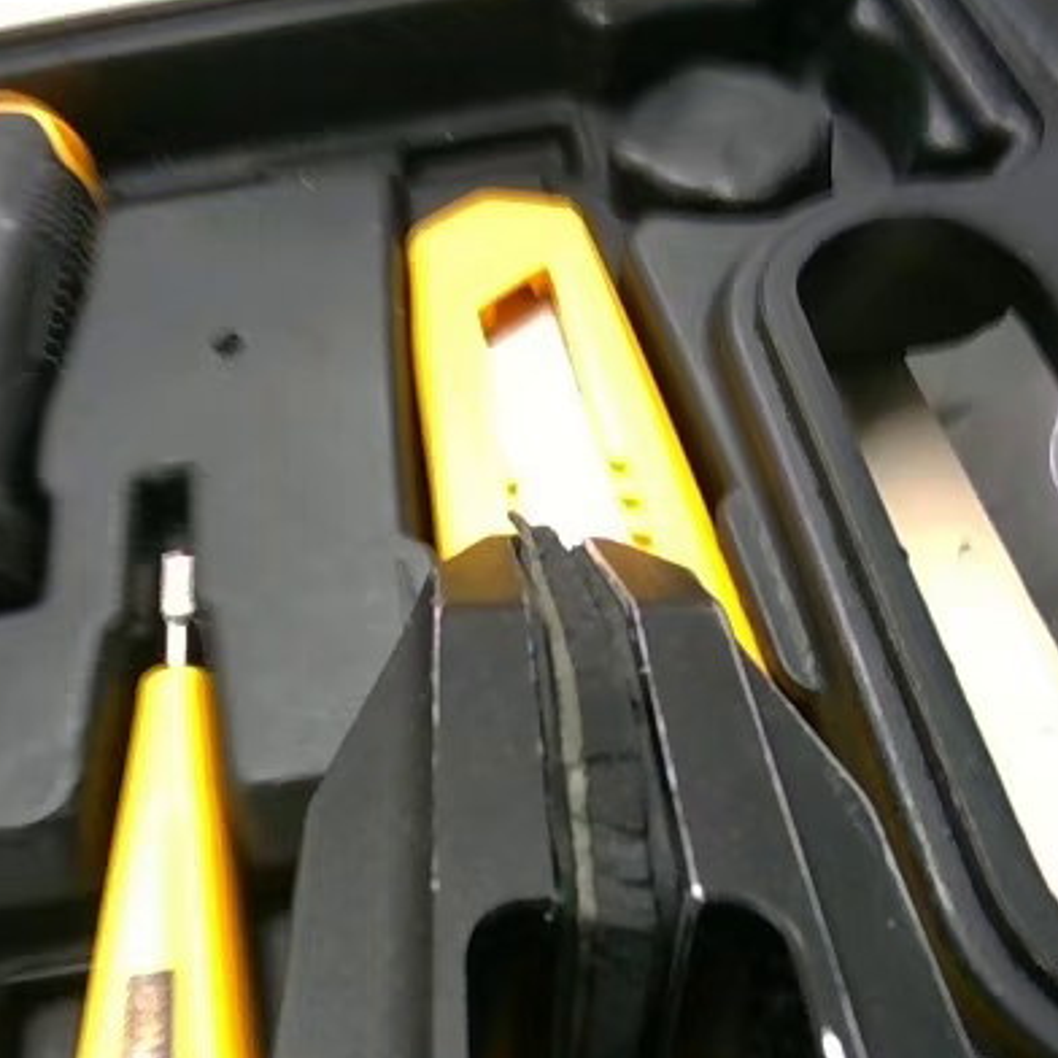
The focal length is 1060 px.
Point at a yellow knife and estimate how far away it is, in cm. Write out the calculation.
Location: (535, 406)
Edge pixels: (433, 501), (669, 408)
Span in the image = sqrt((669 - 433)^2 + (501 - 408)^2) = 254 px
Physical span: about 2.9 cm
Distance = focal length * physical span / span in the image = 1060 * 2.9 / 254 = 12.1 cm
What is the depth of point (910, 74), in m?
0.144
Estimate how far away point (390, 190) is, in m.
0.143
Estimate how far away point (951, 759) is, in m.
0.087
